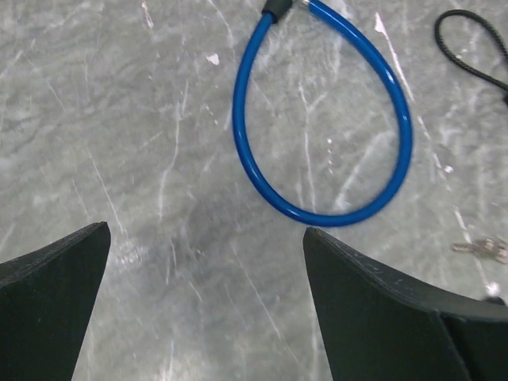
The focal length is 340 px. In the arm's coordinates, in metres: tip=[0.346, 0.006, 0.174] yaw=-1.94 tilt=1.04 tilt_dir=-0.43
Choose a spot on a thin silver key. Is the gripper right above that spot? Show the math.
Thin silver key: at (488, 248)
Spot straight below the gripper: (195, 238)
Gap right in the picture ~ 0.292 m
Gap up in the picture ~ -0.007 m
Picture right, in the arm's axes = (cos(yaw), sin(yaw)) = (cos(-1.94), sin(-1.94)) = (-0.361, -0.933)
Picture up, in the arm's axes = (-sin(yaw), cos(yaw)) = (0.933, -0.361)
Move = gap right * picture right + gap up * picture up = 0.292 * (-0.361, -0.933) + (-0.007) * (0.933, -0.361) = (-0.112, -0.270) m
New position = tip + move = (0.346, 0.006) + (-0.112, -0.270) = (0.234, -0.264) m
Length of the move = sqrt((-0.112)**2 + (-0.270)**2) = 0.292 m
Lined up (within 0.02 m)? 0.292 >= 0.02, so no
